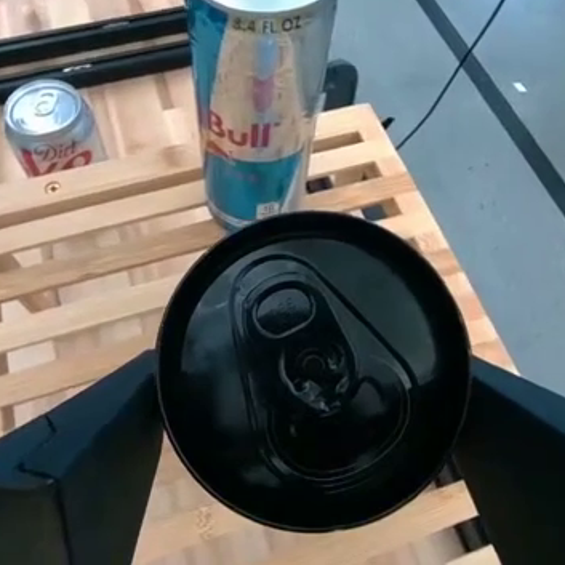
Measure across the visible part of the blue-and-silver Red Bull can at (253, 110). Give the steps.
Actual size ~ 4.8 cm
Edges: (197, 110), (319, 110)
Apparent size = 319 - 197 = 122 px
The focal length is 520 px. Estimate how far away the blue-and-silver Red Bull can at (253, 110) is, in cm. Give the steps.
Depth = focal length * actual size / apparent size = 520 * 4.8 / 122 = 20.5 cm
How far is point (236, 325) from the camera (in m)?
0.099
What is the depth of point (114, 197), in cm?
29.1
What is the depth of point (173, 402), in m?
0.097
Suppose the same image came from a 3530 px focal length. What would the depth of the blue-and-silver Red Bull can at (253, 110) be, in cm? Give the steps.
Depth = focal length * actual size / apparent size = 3530 * 4.8 / 122 = 138.9 cm
